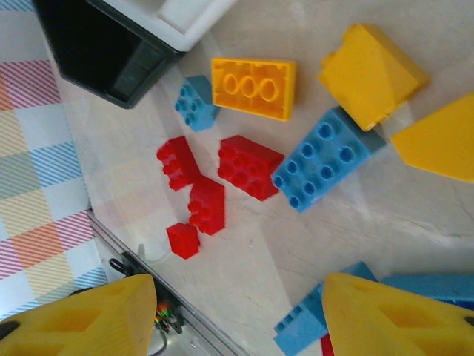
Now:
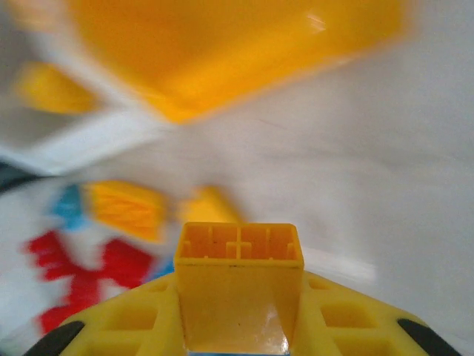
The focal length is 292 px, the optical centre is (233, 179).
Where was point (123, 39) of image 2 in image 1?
out of view
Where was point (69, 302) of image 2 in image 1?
[192, 211]
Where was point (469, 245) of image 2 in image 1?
out of view
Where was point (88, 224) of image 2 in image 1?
[212, 124]
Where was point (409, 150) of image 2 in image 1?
out of view
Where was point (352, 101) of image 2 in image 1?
out of view
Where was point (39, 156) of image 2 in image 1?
[164, 16]
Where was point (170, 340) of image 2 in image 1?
on the gripper
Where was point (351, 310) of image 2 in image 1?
on the gripper
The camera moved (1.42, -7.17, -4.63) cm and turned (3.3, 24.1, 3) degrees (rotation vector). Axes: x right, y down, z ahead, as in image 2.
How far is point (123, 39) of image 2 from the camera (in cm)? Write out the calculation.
Match in image 1: out of view, so can't triangulate
Depth ≈ 13.3 cm
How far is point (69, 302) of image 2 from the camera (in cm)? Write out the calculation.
Match in image 1: (192, 211)
Lens distortion: small
Corrected for the turn = (192, 211) rotated by (-3.3, -24.1, -3) degrees = (52, 241)
Disparity in y = 241 − 302 = -61 px
Pixels from centre = 241 − 179 = 62 px
Depth = (focal length × move down − pixels from centre × move ahead) / disparity = (292 × (-7.17) − 62 × (-4.63)) / (-61) = (-2093.64 − (-287.06)) / (-61) = -1806.58 / (-61) = 29.6 cm
